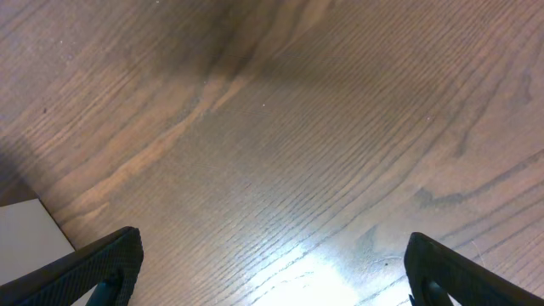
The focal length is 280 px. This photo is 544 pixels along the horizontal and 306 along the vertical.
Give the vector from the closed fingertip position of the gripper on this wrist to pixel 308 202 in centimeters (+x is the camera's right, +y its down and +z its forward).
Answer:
(3.8, 1.4, 16.8)

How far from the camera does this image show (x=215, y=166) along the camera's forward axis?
0.876ft

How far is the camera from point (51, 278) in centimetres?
6.3

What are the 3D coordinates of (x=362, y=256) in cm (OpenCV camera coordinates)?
(8.9, 10.0, 26.2)

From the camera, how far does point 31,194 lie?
11.00 inches

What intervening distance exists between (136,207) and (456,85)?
12.85 inches

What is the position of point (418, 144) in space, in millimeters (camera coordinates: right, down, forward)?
(139, -7, 255)

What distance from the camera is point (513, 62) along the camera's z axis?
0.811ft

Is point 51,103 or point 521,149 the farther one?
point 51,103

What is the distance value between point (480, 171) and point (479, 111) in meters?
0.055

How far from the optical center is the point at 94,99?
0.272 metres

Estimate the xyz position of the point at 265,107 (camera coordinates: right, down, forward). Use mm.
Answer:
(-4, -42, 262)

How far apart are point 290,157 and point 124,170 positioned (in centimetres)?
16.5

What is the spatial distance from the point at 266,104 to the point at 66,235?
0.243 m

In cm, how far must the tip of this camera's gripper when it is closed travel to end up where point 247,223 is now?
17.7

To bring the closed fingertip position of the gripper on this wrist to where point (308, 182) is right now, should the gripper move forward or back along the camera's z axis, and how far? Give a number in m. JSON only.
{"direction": "forward", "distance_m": 0.168}

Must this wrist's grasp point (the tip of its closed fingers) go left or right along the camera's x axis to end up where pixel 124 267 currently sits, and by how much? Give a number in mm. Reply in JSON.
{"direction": "left", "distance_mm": 46}

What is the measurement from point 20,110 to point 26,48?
0.062 meters

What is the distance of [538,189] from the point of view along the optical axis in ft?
0.821

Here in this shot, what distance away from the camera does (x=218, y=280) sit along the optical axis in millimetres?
271

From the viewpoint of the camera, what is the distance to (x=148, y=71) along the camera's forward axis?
0.268 metres

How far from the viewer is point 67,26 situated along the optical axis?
0.271m

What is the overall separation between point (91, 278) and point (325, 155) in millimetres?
215
